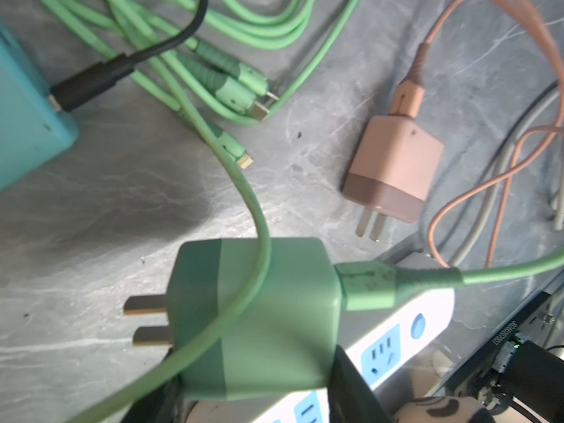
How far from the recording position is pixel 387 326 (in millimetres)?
185

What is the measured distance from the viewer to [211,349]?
78 mm

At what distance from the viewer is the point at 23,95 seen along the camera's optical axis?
6.5 centimetres

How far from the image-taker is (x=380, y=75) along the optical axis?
0.160 meters

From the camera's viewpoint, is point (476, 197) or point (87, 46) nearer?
point (87, 46)

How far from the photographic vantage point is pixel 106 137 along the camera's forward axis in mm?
100

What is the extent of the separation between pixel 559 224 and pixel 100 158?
410mm

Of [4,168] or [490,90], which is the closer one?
[4,168]

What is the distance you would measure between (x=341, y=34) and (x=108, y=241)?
0.450 feet

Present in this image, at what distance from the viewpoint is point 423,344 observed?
218 mm

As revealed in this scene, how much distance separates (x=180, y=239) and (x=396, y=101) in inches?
5.09

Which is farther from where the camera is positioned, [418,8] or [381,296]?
[418,8]

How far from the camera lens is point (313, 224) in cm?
16.7

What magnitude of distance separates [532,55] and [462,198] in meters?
0.126

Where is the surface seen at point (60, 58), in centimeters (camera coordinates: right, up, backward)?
(-7.2, 4.6, -8.6)

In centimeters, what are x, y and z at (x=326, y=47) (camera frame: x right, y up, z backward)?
(2.0, 7.1, -13.3)

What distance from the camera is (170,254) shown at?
127mm
